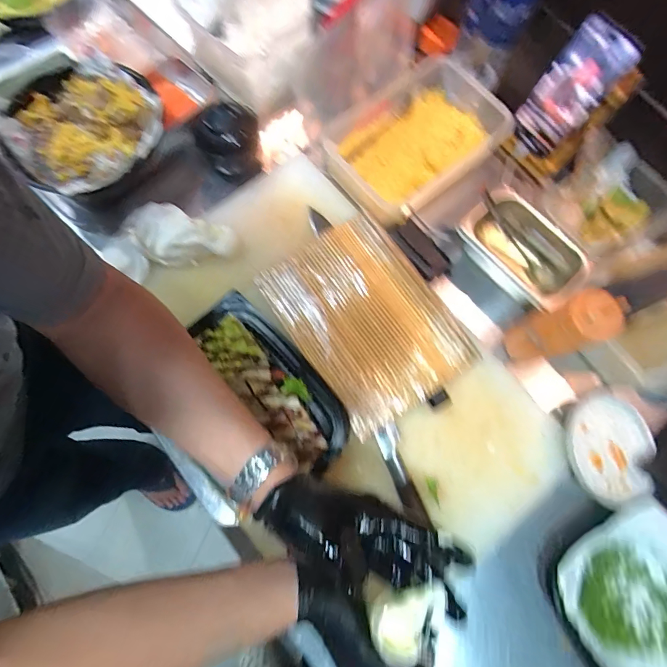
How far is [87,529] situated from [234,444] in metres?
1.128

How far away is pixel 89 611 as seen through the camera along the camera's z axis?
0.938 feet

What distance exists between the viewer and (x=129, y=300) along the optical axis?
33.8 cm

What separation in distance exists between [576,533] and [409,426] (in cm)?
23.2

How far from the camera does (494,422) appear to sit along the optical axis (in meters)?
0.505

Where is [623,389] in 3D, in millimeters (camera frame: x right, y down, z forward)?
(395, 77, 528)

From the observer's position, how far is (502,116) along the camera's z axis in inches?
22.14

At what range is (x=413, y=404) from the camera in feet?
1.654

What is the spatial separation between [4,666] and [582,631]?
551 mm

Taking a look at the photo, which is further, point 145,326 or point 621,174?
point 621,174

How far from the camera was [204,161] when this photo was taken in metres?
0.583

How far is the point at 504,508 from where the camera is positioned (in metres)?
0.494

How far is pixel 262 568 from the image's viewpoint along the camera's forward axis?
1.133ft

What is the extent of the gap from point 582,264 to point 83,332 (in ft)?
1.940

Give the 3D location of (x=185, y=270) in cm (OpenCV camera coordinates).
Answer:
(-21.1, -8.9, 54.4)

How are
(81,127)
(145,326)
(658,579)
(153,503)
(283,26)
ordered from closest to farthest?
1. (145,326)
2. (658,579)
3. (81,127)
4. (283,26)
5. (153,503)

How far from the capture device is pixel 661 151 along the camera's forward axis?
20.57 inches

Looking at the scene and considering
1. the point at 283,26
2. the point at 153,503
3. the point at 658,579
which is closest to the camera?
the point at 658,579

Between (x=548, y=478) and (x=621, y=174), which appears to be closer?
(x=548, y=478)

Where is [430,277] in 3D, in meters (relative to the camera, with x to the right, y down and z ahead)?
(0.145, -0.083, 0.576)

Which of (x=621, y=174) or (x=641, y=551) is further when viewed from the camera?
(x=621, y=174)

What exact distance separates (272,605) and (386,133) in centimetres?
63.1

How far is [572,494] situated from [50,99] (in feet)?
2.850
